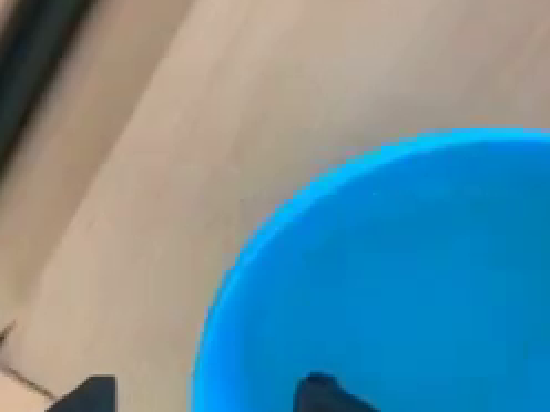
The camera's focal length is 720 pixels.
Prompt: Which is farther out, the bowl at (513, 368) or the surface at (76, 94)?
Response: The surface at (76, 94) lies farther out.

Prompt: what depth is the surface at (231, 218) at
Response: Close to 20.7 cm.

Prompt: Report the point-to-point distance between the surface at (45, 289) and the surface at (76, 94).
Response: Estimated: 7.2 cm.

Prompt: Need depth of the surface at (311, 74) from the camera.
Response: Roughly 20.3 cm from the viewpoint.

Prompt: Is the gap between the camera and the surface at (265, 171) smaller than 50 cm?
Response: yes

